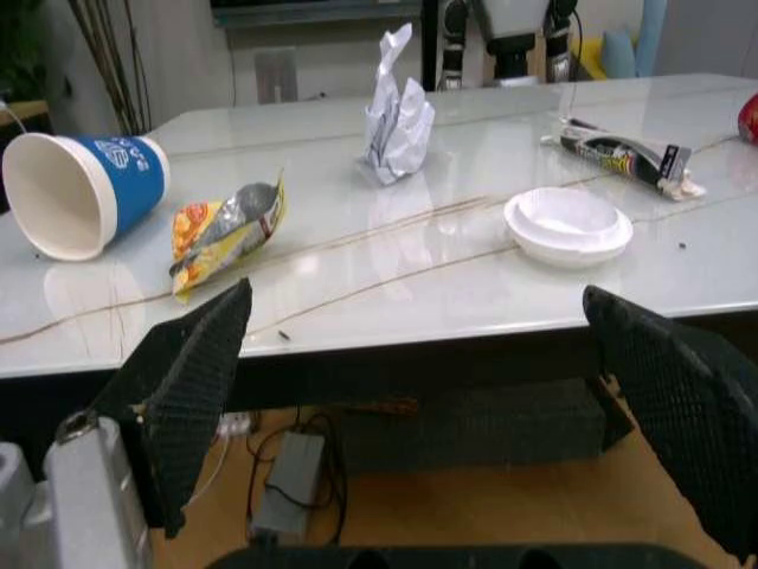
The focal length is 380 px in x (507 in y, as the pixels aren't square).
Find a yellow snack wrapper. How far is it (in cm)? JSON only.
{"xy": [214, 234], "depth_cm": 27.3}
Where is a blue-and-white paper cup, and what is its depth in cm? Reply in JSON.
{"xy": [79, 190], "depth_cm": 33.7}
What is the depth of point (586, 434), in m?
1.103
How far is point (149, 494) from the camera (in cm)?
7.1
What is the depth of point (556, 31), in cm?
103.8
